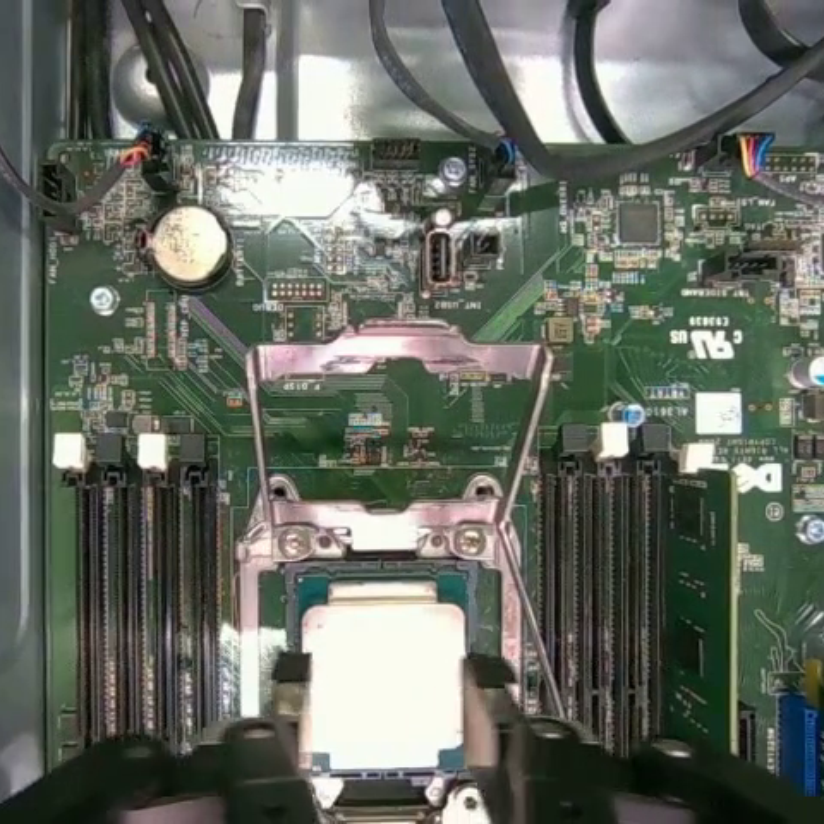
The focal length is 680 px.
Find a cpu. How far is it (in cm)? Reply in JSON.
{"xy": [381, 661], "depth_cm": 17.6}
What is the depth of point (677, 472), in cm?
17.7
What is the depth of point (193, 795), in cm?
10.0
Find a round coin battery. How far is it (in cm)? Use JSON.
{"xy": [191, 242], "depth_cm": 17.9}
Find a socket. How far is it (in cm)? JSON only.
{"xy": [371, 538], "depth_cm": 18.1}
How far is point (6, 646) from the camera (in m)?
0.167
